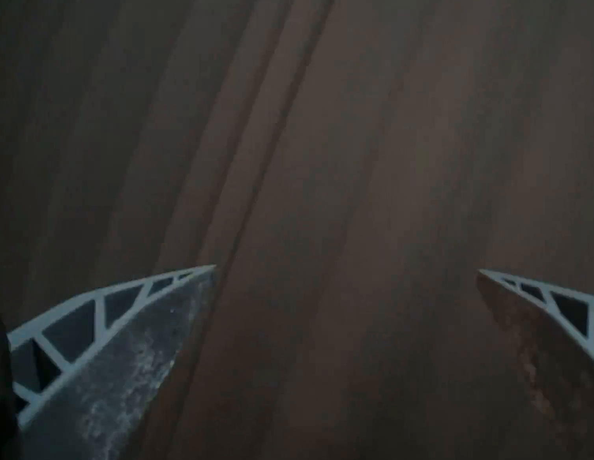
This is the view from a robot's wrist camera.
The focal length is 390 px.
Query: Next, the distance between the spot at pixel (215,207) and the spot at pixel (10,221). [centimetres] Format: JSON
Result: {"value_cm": 72.9}
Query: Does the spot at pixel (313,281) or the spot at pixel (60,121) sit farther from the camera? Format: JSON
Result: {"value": "spot at pixel (60,121)"}
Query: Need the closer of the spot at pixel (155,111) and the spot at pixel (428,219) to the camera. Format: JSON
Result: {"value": "spot at pixel (428,219)"}
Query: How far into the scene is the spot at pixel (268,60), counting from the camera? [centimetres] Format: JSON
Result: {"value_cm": 80.2}
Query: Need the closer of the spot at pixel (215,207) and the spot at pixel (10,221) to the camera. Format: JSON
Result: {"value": "spot at pixel (215,207)"}
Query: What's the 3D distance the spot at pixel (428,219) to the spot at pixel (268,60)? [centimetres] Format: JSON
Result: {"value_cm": 47.9}
